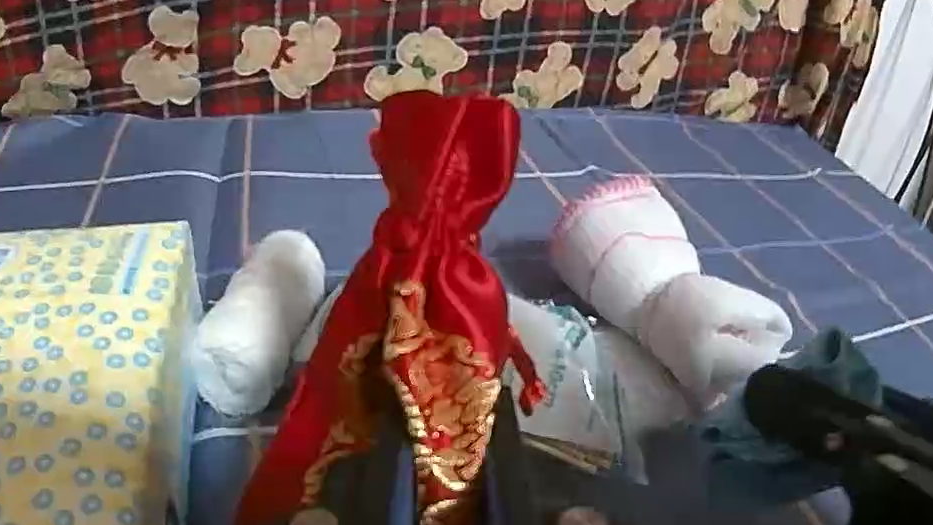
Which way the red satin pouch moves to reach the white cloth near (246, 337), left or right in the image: left.
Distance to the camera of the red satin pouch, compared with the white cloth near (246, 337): closer.
